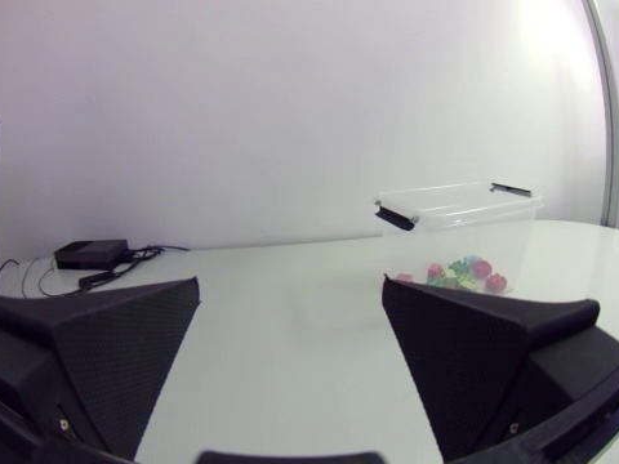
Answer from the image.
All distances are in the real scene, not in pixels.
distance from pixel (320, 22) to pixel (234, 266) is roughly 678 mm
Of the two, pixel (234, 266) and pixel (236, 236), the one nearest the camera is pixel (234, 266).
Of the two, pixel (270, 402) and pixel (261, 285), the farther is pixel (261, 285).
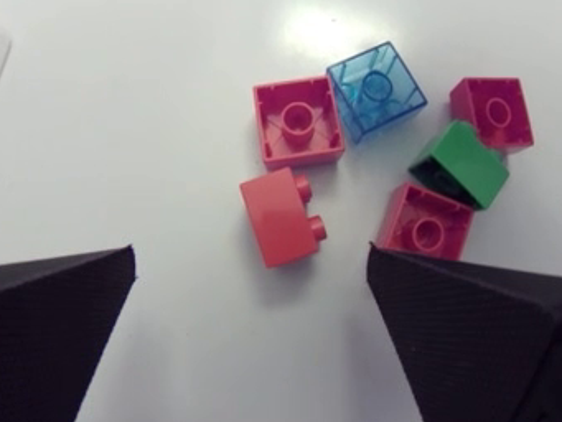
distance from pixel (144, 86) to pixel (10, 79) is roughly 97 mm
Of the two, pixel (10, 79) and pixel (417, 243), the one nearest the camera is pixel (417, 243).
Of the two, pixel (56, 266) and pixel (440, 126), the farther is pixel (440, 126).
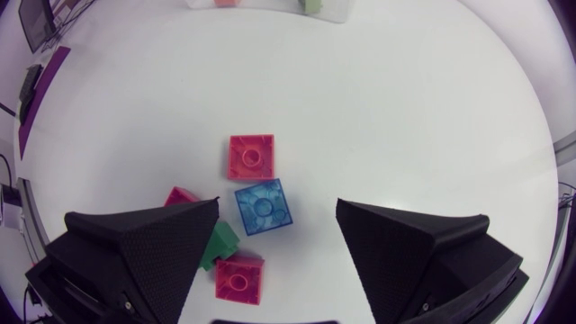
distance from pixel (420, 168) to pixel (369, 226) is roughly 123 mm
Of the two, pixel (347, 65) and pixel (195, 300), the one nearest the camera is pixel (195, 300).
Of the two, pixel (420, 168) and pixel (369, 226), the farther is pixel (420, 168).
